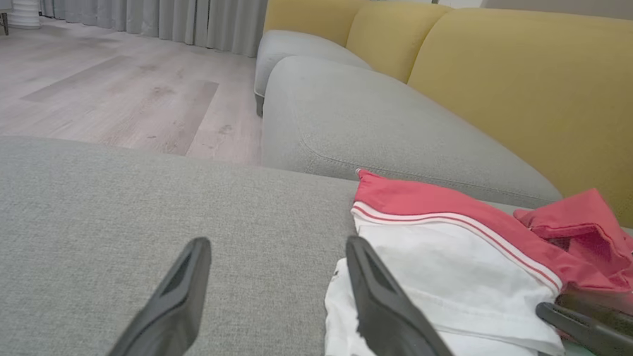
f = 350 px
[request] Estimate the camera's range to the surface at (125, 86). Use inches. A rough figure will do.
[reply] 68 inches
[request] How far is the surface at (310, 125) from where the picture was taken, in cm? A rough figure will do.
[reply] 68 centimetres
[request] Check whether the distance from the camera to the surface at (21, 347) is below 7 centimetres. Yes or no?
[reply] No
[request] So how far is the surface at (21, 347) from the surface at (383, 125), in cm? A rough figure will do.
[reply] 66 centimetres
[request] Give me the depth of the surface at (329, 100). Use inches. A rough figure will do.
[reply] 33 inches
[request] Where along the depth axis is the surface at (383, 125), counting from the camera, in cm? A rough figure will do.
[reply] 71 centimetres
